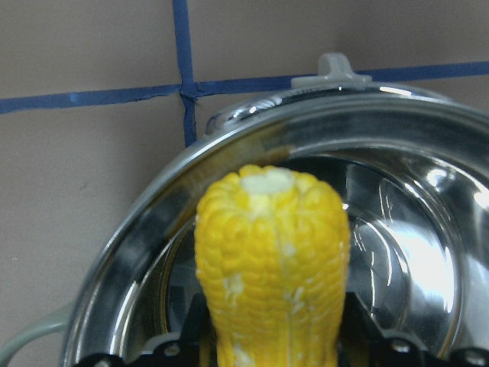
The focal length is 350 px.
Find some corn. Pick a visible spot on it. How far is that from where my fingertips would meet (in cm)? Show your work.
Where the fingertips would meet: pixel (274, 312), depth: about 16.0 cm
Corn: pixel (272, 233), depth: about 11.8 cm
Forward = object depth - fingertip depth = 11.8 - 16.0 = -4.2 cm
Right of the fingertips: about -0.4 cm
Down from the fingertips: about -4.1 cm
Total distance = sqrt(forward^2 + right^2 + down^2) = sqrt((-4.2)^2 + (-0.4)^2 + (-4.1)^2) = 5.9 cm
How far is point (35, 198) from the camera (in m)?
0.249
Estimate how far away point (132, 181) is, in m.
0.253
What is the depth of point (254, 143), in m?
0.130
